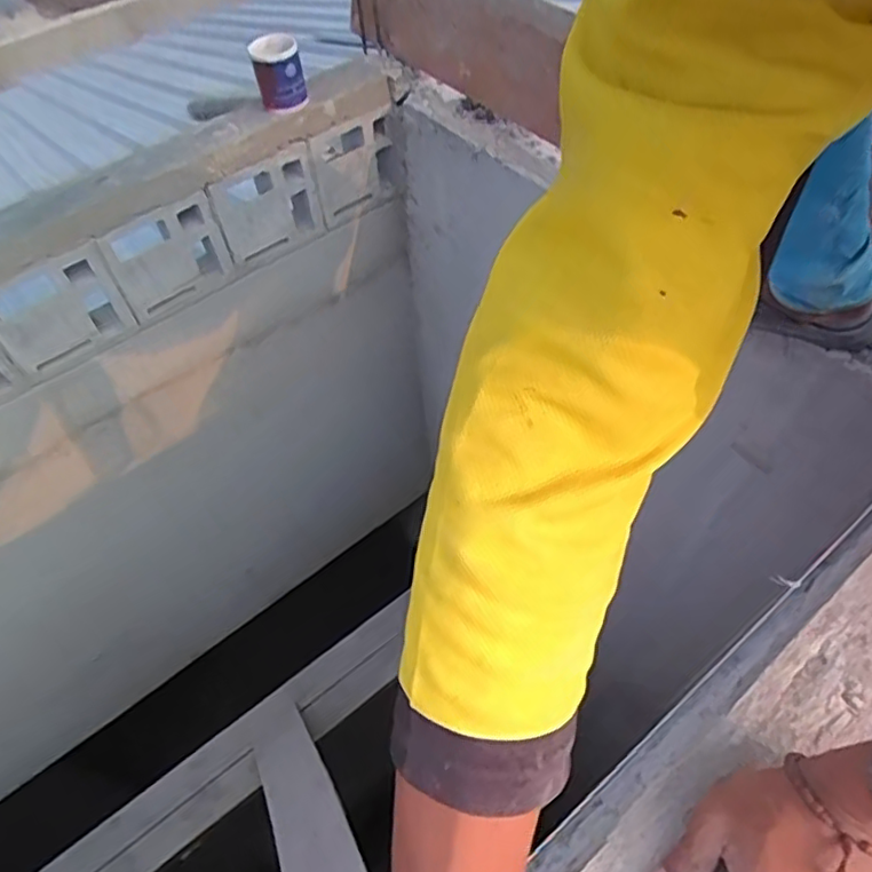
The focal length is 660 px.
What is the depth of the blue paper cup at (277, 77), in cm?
118.0
